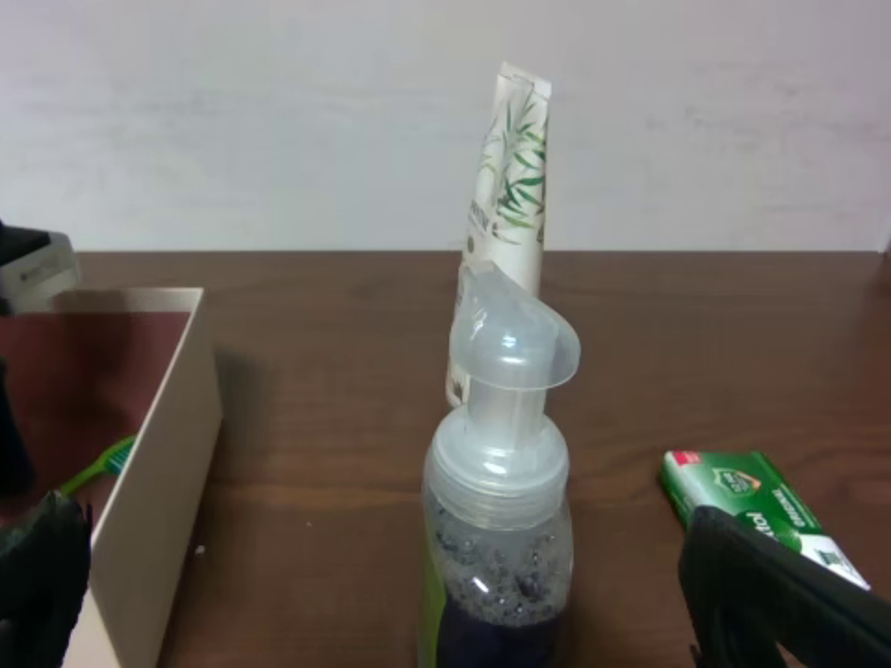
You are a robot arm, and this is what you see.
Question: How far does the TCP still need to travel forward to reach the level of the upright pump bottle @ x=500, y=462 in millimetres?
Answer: 62 millimeters

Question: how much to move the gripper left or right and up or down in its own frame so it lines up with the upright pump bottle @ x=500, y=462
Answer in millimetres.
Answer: 32 millimeters to the right, then 29 millimeters down

